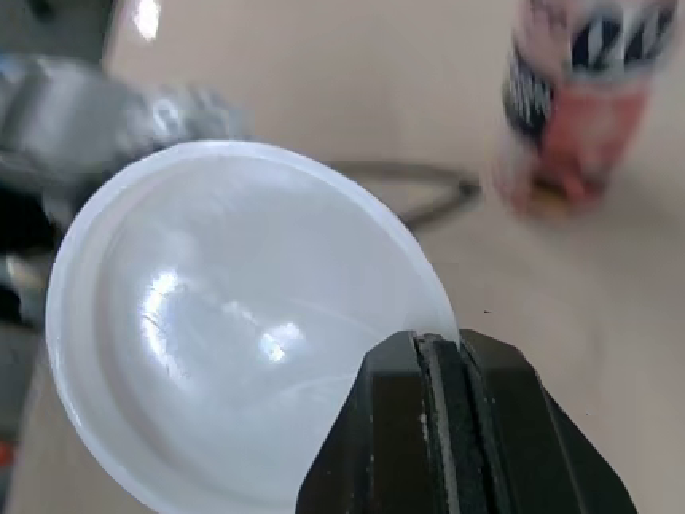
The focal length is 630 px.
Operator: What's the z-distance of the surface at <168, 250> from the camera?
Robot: 12.4 cm
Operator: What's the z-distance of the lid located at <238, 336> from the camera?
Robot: 12.4 cm
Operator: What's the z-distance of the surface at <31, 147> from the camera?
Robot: 28.3 cm
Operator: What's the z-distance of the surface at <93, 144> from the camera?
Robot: 28.1 cm
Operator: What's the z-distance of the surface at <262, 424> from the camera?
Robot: 11.9 cm
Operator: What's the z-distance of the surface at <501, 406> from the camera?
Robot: 6.7 cm
